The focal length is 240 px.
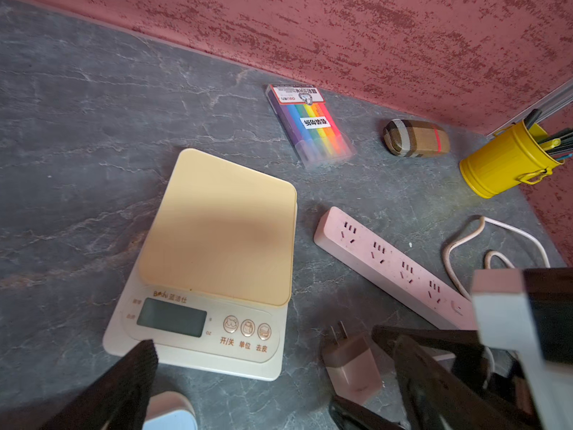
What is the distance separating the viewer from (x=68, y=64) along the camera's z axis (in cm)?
25.2

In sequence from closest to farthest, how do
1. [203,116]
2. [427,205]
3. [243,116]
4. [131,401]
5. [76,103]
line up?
1. [131,401]
2. [76,103]
3. [203,116]
4. [243,116]
5. [427,205]

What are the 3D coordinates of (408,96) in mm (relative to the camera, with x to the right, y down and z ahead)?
(262, -239, 536)

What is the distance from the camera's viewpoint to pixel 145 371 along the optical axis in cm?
8.6

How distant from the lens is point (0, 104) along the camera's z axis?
20.7 centimetres

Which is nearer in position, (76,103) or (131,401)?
(131,401)

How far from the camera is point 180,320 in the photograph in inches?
7.22

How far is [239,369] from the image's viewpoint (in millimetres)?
188

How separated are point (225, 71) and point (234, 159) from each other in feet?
0.49

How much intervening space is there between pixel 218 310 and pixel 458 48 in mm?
570

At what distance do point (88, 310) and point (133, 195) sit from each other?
9.8 centimetres

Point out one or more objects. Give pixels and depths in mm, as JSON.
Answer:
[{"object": "yellow-topped scale", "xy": [216, 231], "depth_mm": 209}, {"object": "power strip", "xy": [391, 268], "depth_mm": 288}]

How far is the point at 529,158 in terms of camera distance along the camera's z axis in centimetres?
43.5

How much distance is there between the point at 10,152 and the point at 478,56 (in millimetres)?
701

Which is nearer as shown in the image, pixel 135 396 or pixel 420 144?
pixel 135 396

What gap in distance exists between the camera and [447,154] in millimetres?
532

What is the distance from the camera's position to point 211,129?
0.30 m

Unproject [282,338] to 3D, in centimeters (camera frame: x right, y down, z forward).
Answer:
(-0.5, 10.0, 21.2)
